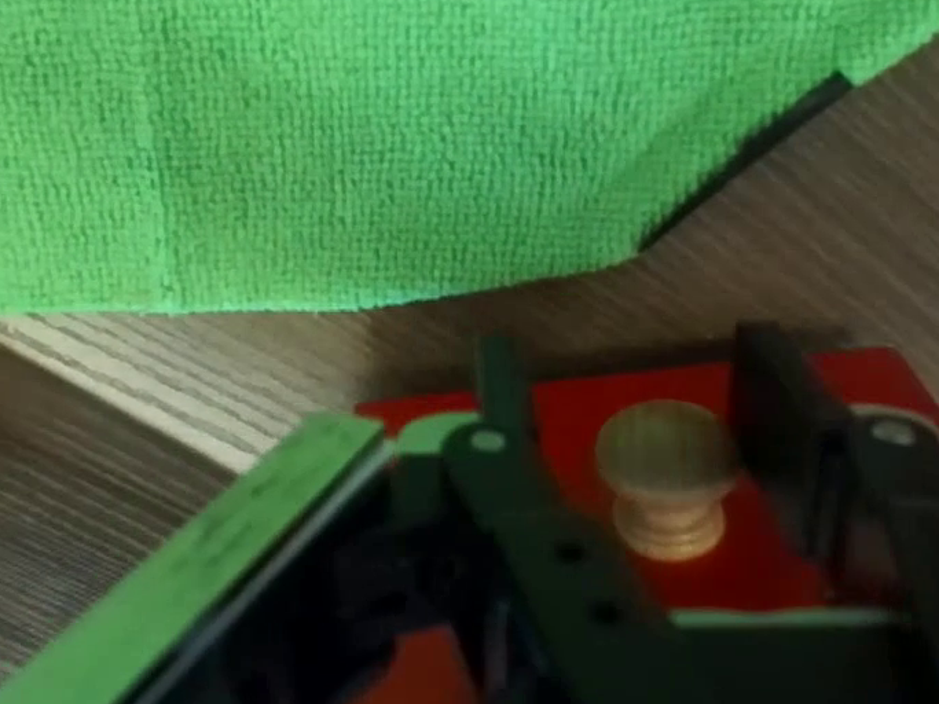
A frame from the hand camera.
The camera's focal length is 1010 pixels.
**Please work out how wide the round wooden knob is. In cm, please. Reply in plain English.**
A grasp on the round wooden knob requires a jaw opening of about 2.1 centimetres.

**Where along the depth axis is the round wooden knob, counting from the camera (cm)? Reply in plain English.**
Measured from the camera, the round wooden knob is 16.8 centimetres away.

